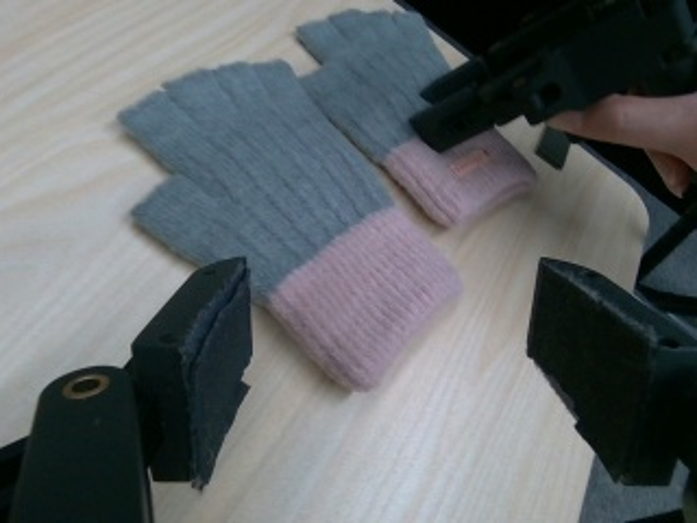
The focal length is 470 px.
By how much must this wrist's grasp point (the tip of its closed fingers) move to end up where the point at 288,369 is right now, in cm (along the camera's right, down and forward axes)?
(-3.4, 3.5, 7.1)

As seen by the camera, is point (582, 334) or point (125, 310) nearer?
point (582, 334)

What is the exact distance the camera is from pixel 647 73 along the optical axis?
0.181m

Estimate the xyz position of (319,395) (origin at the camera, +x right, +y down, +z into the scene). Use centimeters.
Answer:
(-1.1, 5.2, 18.4)

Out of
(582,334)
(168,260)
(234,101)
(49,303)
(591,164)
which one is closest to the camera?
(582,334)

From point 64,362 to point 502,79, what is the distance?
0.207m

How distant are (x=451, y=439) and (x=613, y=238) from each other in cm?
17.9

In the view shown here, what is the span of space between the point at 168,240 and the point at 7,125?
82 mm

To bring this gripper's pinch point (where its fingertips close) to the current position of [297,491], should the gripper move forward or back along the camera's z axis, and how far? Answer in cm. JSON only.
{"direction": "forward", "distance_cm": 5.2}

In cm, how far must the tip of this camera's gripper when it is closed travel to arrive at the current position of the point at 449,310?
11.8

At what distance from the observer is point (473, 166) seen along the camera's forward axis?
9.90 inches

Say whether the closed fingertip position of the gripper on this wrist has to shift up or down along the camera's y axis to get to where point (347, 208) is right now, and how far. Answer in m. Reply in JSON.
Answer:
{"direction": "up", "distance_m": 0.032}

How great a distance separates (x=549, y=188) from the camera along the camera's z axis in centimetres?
29.3

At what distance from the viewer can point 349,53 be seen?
272 millimetres

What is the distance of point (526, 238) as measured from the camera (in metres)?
0.265

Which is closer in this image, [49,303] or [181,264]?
[49,303]

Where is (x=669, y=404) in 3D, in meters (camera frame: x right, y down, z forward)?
(0.047, 0.021, 0.069)

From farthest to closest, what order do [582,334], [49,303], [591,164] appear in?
[591,164] → [49,303] → [582,334]

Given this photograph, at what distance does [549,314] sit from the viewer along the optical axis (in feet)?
0.308

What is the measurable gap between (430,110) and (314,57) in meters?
0.078

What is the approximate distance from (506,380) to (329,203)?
0.114 meters

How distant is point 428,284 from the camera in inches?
7.99

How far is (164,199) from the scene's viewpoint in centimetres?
19.0

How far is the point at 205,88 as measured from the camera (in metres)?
0.219

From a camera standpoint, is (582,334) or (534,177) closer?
(582,334)

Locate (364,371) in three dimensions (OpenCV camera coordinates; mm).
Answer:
(6, 41, 176)

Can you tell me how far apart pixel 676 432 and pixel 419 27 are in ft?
0.980
